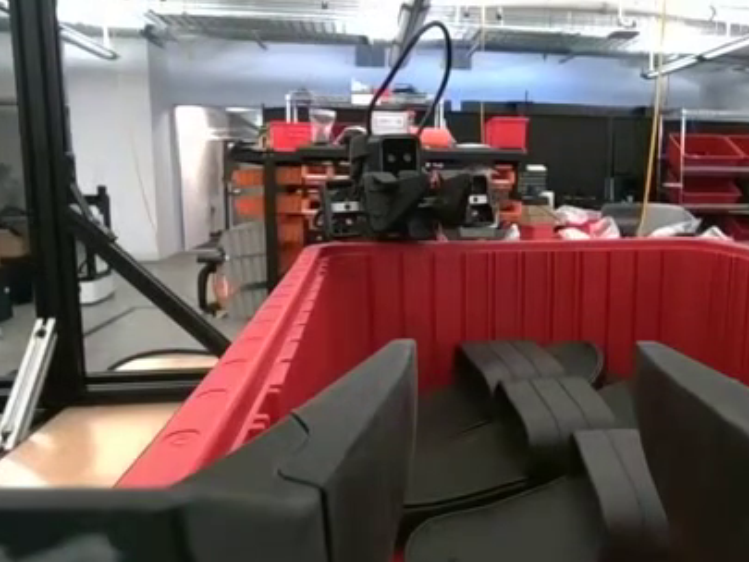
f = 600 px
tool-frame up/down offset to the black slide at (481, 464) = Down by 216 millimetres
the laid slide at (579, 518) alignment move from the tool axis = Right by 55 millimetres; down by 204 millimetres
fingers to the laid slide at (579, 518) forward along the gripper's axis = 174 millimetres
